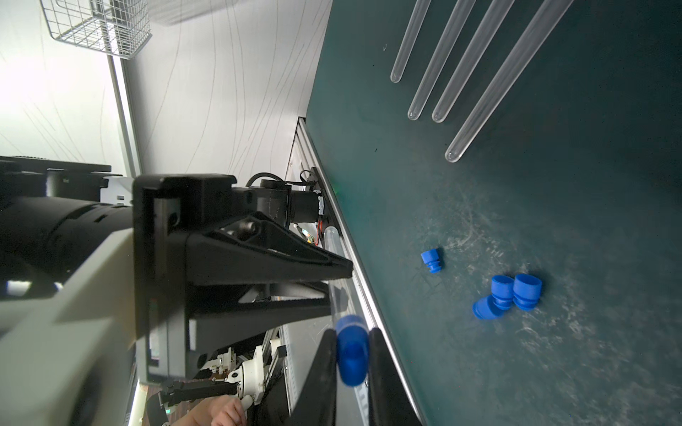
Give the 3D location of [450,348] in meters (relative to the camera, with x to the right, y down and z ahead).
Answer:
(0.095, 0.123, 0.224)

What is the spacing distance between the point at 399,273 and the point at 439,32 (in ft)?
0.827

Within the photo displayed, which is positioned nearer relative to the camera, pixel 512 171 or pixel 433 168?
pixel 512 171

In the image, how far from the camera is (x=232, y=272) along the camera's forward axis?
11.1 cm

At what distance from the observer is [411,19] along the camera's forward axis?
28.1cm

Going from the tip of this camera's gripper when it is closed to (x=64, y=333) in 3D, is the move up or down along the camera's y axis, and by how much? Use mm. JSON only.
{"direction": "up", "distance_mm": 22}

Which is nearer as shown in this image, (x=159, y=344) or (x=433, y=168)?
(x=159, y=344)

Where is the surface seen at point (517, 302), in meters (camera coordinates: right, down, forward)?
(0.118, 0.062, 0.168)

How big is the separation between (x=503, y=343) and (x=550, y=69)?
189 millimetres

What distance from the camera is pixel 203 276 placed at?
0.110 metres

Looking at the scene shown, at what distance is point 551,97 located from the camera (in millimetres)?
165

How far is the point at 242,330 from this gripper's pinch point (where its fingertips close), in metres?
0.058

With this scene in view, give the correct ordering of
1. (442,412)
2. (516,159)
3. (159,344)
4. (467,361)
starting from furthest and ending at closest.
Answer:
(442,412) → (467,361) → (516,159) → (159,344)

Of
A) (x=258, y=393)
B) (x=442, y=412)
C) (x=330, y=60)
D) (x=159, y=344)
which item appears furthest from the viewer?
(x=258, y=393)

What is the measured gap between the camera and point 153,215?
0.359 ft

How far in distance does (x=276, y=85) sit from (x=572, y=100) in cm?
59.3

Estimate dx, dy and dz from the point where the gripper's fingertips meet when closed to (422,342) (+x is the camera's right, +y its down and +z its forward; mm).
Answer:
(78, 83, 159)

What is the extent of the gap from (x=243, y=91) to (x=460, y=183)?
0.566 m

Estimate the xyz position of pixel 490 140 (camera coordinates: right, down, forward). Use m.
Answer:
(0.118, -0.052, 0.200)

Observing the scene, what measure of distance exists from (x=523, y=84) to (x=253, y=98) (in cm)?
58.5

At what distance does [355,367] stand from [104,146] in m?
0.783

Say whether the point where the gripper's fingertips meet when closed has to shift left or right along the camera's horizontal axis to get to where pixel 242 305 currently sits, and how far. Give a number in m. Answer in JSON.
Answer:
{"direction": "left", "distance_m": 0.054}

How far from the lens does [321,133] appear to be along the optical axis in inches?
20.71

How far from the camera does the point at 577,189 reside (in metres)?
0.151

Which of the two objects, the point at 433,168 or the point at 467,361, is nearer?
the point at 467,361

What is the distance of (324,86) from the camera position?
527 millimetres

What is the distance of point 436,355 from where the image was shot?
23.7 cm
